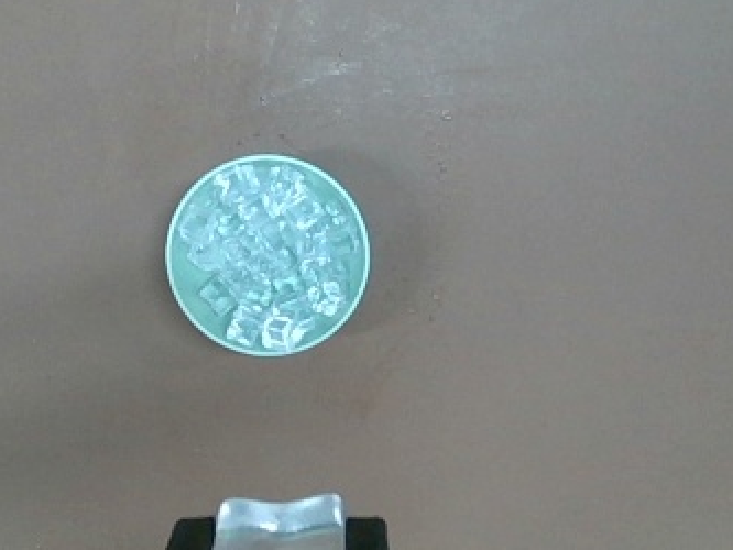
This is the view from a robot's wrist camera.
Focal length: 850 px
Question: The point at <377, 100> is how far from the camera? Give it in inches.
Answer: About 23.5in

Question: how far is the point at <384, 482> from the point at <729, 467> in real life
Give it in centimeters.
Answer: About 26.1cm

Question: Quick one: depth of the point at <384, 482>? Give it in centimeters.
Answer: About 64.6cm

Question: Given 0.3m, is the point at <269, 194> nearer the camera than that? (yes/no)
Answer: No

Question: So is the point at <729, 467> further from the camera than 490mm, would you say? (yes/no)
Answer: Yes

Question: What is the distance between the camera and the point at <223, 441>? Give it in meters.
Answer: About 0.636m

